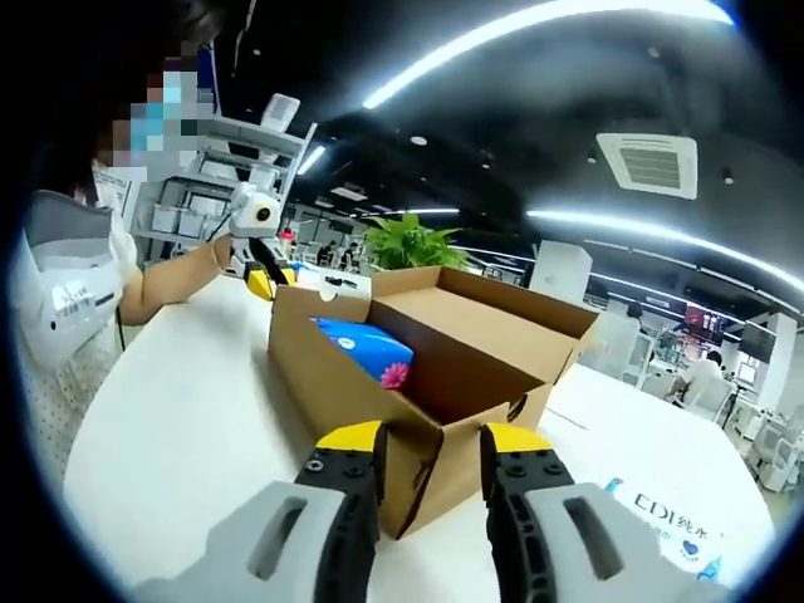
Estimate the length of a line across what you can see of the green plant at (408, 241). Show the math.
True size ≈ 29.0 cm
Edges: (367, 242), (450, 240)
Size in pixels = √((450 − 367)² + (242 − 240)²) = 83 px
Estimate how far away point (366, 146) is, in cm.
357.2
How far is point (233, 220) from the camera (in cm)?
30.8
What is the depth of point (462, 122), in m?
2.448
